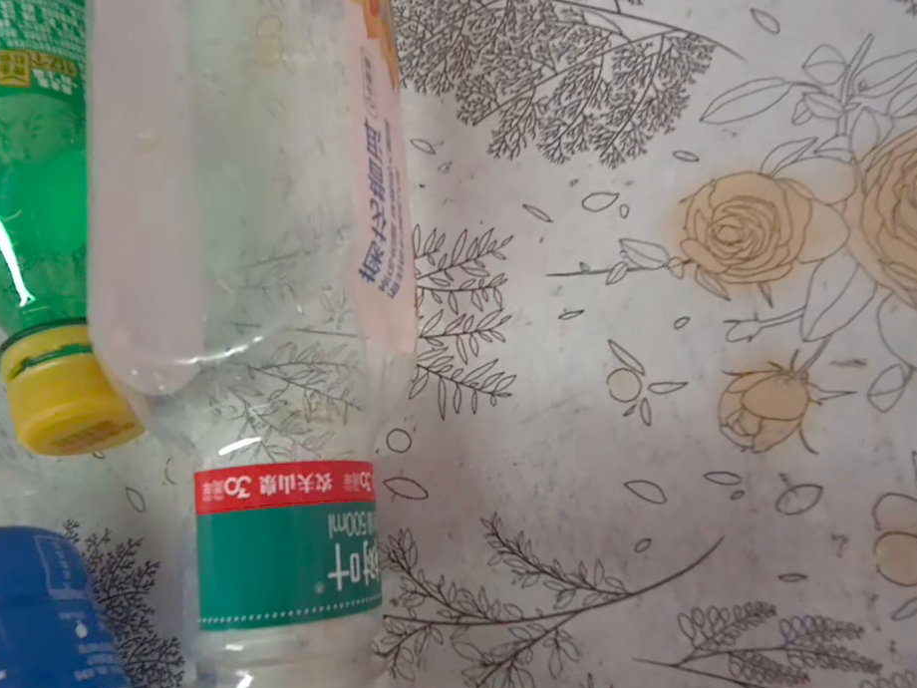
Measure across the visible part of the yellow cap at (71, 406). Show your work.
Physical span: about 2.9 cm
Opposite edges: (47, 328), (86, 452)
Span in pixels = sqrt((86 - 47)^2 + (452 - 328)^2) = 130 px
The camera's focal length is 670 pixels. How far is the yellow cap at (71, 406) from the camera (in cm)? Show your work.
Distance from the camera = focal length * physical span / span in pixels = 670 * 2.9 / 130 = 14.9 cm
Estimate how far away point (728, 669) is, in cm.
14.0
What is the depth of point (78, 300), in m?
0.151
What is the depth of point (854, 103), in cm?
15.5
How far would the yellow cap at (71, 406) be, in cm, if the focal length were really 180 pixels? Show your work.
Distance from the camera = focal length * physical span / span in pixels = 180 * 2.9 / 130 = 4.0 cm
